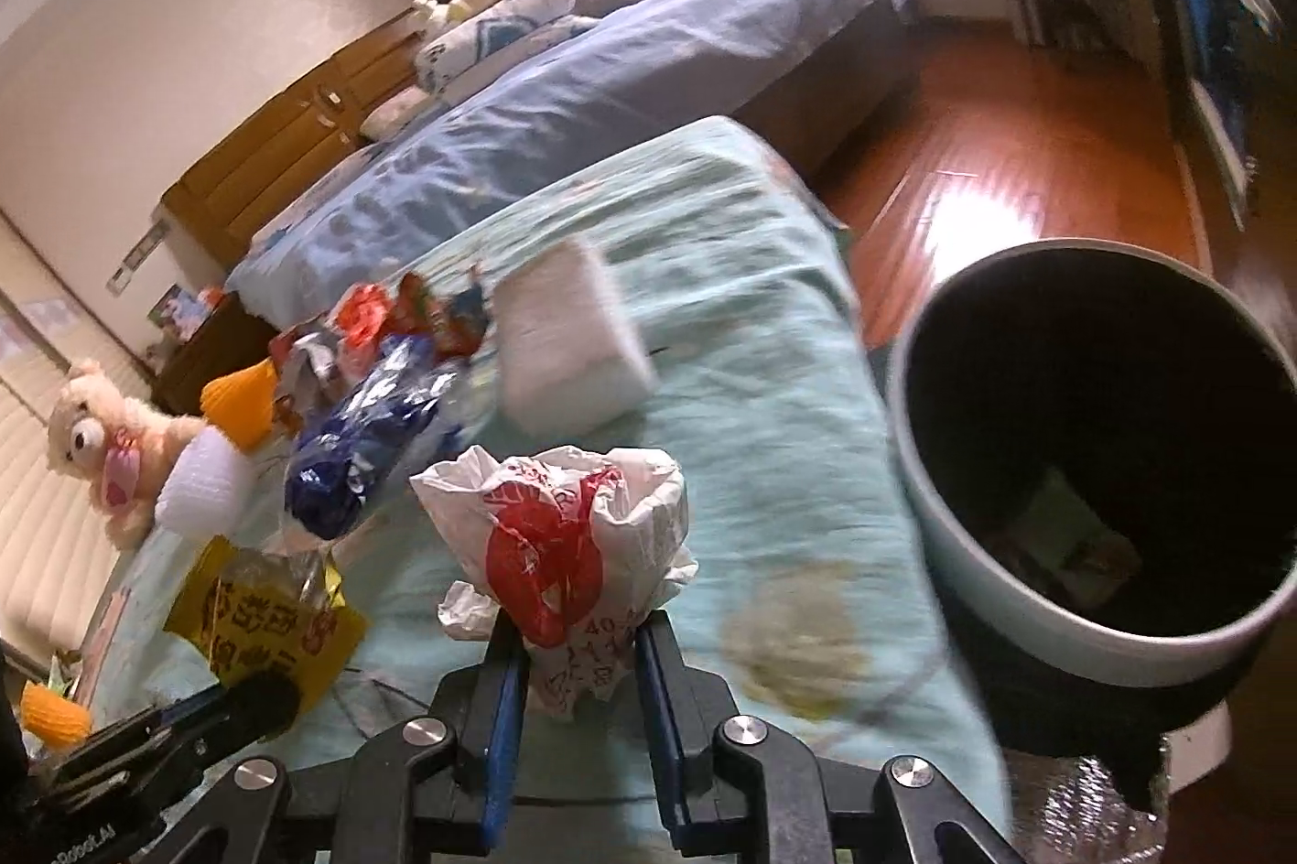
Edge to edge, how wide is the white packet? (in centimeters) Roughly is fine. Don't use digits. five centimetres
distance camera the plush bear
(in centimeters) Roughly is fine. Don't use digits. forty-seven centimetres
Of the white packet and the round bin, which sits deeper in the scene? the white packet
